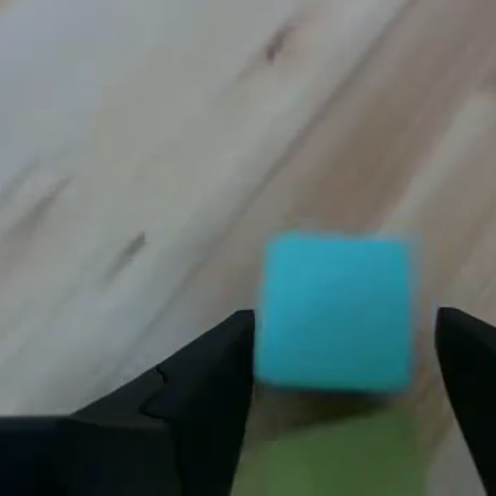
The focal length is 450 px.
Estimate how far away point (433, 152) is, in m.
0.134
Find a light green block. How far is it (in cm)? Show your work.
Position in the image: (327, 455)
Edges: (258, 451), (418, 451)
Size in the image = 418 − 258 = 160 px
Real size ≈ 4.0 cm
Depth = focal length × real size / size in the image = 450 × 4.0 / 160 = 11.2 cm
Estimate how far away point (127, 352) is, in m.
0.113
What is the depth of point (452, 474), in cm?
11.1
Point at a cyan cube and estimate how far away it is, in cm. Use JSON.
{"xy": [335, 310], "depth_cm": 9.0}
